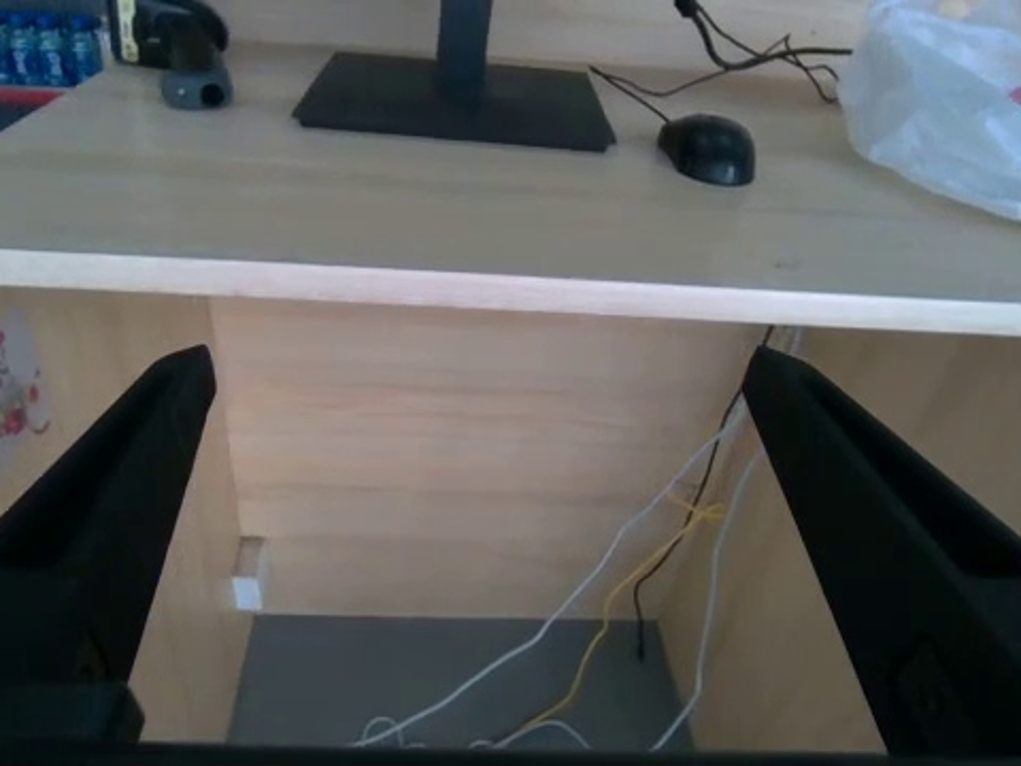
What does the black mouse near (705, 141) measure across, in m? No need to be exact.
0.06 m.
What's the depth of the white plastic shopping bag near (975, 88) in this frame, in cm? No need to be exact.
44 cm.
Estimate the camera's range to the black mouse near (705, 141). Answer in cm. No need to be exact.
46 cm.
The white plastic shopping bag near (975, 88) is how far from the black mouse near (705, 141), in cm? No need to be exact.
17 cm.
